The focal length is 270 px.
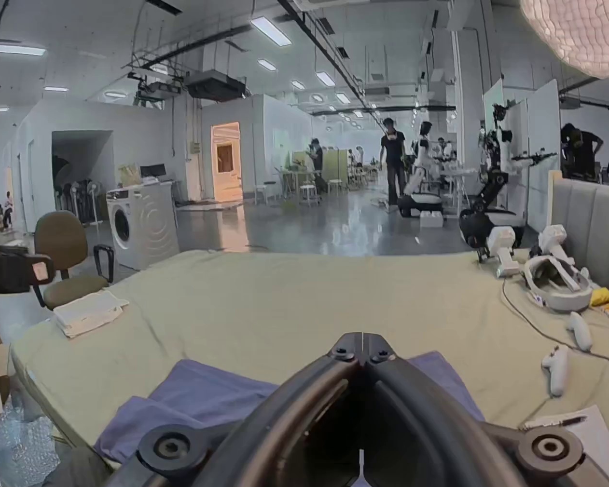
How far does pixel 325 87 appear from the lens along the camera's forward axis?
7.314m

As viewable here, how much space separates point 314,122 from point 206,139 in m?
3.291

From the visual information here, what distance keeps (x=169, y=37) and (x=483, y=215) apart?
880.3 cm

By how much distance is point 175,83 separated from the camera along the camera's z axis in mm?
6477

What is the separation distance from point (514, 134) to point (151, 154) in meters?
8.588

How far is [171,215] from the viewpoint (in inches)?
111.34

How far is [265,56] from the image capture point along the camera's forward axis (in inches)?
273.06

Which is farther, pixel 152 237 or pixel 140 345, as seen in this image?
pixel 152 237

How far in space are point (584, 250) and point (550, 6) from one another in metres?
1.176

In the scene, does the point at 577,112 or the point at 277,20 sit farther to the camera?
the point at 577,112

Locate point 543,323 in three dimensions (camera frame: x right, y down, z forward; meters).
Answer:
(0.606, 0.234, 0.510)

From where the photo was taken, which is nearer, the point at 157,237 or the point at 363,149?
the point at 157,237

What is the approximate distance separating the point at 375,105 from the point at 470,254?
7.494 meters

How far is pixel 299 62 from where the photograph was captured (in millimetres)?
6841

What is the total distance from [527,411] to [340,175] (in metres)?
7.071

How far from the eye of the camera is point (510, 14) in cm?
376.0

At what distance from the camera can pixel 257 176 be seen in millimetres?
7343

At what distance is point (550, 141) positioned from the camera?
180.3cm

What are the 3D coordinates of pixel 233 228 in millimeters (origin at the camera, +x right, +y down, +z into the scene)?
(-1163, -221, 4406)

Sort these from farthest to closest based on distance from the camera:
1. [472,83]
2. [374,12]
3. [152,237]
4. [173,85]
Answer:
[173,85], [374,12], [472,83], [152,237]

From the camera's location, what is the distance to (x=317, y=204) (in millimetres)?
5979

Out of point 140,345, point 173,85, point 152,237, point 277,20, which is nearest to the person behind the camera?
point 140,345

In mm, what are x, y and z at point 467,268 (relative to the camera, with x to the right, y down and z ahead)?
(627, 110, 937)
